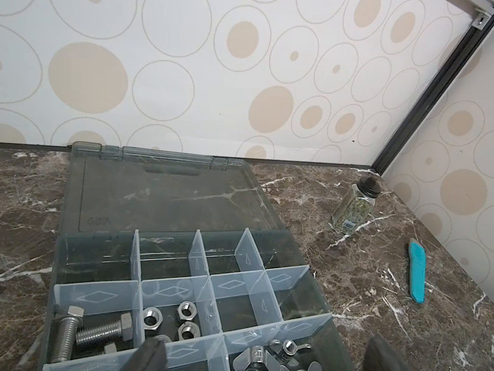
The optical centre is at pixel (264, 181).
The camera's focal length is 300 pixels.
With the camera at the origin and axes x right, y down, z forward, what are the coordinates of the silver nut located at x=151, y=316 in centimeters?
(-12.4, 13.8, 33.5)
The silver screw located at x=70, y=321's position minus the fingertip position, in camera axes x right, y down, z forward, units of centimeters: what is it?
(-18.0, 7.0, 18.9)
